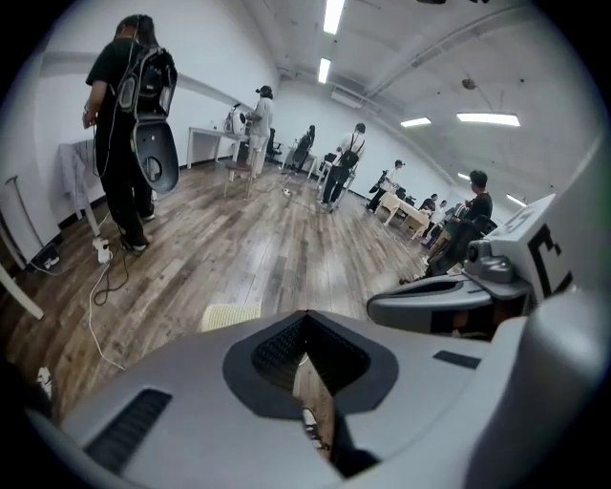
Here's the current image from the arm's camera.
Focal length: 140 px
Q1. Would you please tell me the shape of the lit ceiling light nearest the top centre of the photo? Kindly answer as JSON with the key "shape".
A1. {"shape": "long rectangle"}

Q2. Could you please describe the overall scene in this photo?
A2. Several people are standing or sitting around a bright room with white walls, a wood-look floor and ceiling lights. Some of them wear backpack-like gear, and tables and chairs are set along the sides. Parts of a grey device fill the foreground of the wide-angle view.

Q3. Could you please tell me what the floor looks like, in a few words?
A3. Brown and grey wood-look planks

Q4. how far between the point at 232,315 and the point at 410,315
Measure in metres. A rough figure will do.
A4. 0.7

